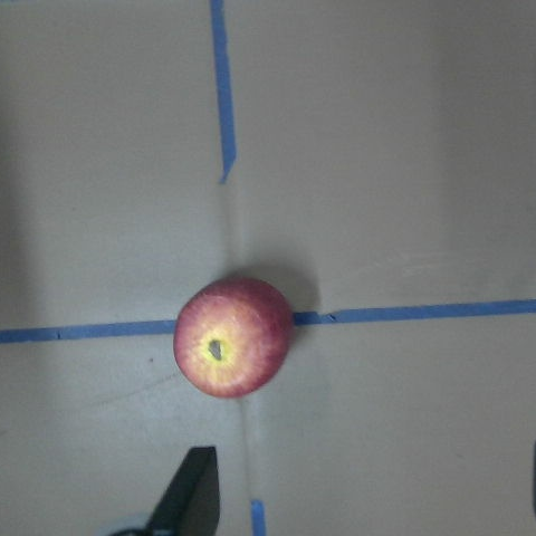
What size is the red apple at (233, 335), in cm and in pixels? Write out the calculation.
Real size ≈ 7.4 cm
Edges: (233, 278), (233, 396)
Size in the image = 396 - 278 = 118 px
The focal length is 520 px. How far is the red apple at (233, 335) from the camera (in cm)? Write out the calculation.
Depth = focal length × real size / size in the image = 520 × 7.4 / 118 = 32.6 cm
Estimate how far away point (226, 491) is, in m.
0.392
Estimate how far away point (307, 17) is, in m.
0.350
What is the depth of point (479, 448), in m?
0.383
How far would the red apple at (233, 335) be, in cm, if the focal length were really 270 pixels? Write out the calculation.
Depth = focal length × real size / size in the image = 270 × 7.4 / 118 = 16.9 cm
